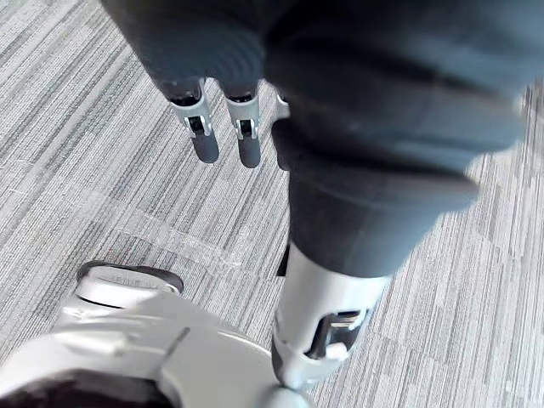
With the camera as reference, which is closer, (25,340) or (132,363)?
(132,363)

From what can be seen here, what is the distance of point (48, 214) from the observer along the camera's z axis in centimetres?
47.7

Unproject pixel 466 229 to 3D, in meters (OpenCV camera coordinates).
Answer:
(0.680, 0.066, 0.938)

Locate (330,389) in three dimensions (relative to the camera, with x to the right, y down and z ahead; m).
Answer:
(0.125, 0.440, 0.636)

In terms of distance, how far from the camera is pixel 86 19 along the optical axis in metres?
0.553

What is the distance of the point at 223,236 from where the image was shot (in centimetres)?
59.1

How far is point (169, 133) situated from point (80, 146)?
0.170 meters

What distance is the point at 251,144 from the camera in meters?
0.173

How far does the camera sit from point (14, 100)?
482 mm

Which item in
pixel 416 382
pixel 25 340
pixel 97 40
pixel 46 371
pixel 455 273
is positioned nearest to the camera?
pixel 46 371

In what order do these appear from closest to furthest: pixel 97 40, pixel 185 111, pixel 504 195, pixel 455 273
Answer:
1. pixel 185 111
2. pixel 97 40
3. pixel 455 273
4. pixel 504 195

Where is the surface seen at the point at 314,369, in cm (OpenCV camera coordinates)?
(1.7, 7.6, 12.5)

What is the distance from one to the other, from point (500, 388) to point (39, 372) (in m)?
1.297

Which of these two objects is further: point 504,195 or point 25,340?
point 504,195

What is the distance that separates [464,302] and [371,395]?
47.3cm

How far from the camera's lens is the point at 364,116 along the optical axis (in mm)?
43

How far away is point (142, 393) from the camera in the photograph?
0.133 metres

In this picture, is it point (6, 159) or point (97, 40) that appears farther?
point (97, 40)

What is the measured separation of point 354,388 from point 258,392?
2.114ft

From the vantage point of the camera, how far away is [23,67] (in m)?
0.495

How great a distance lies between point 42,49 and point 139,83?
185 mm

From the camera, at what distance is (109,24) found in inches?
22.40

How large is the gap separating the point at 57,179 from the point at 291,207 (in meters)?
0.602
